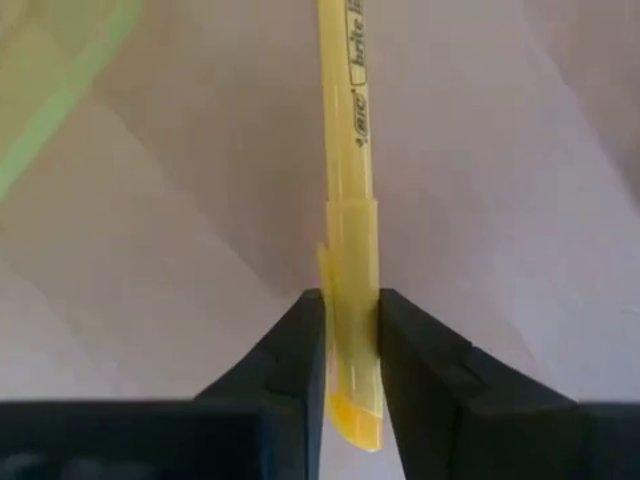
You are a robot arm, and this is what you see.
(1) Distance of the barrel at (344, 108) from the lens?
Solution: 9.3 cm.
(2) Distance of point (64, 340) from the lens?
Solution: 11.3 cm.
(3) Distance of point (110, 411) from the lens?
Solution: 3.3 cm.
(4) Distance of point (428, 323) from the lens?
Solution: 8.4 cm.
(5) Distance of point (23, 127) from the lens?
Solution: 9.8 cm.
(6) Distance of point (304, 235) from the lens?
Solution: 11.3 cm.
